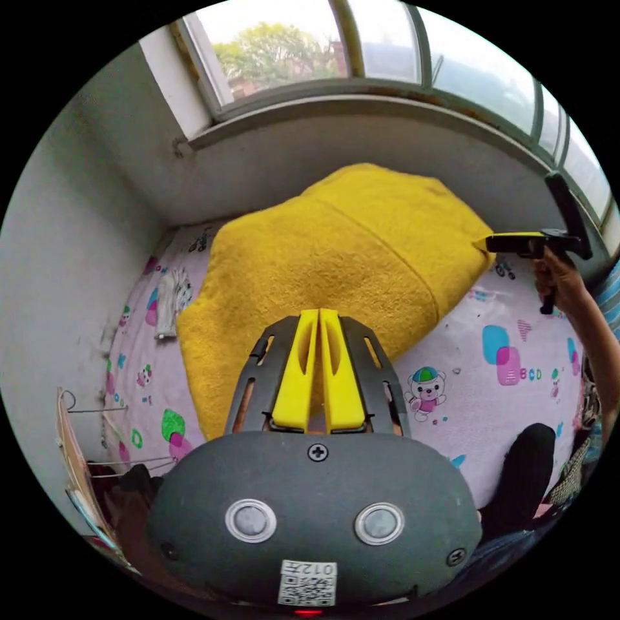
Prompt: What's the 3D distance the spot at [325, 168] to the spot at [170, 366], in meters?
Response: ~1.068 meters

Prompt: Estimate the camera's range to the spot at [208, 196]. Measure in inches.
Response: ~30.5 inches

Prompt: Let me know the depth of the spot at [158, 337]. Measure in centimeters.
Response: ~70.0 centimeters

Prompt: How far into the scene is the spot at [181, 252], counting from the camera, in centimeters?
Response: ~96.0 centimeters

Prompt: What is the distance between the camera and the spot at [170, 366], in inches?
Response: ~26.1 inches

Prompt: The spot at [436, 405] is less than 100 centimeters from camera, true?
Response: Yes

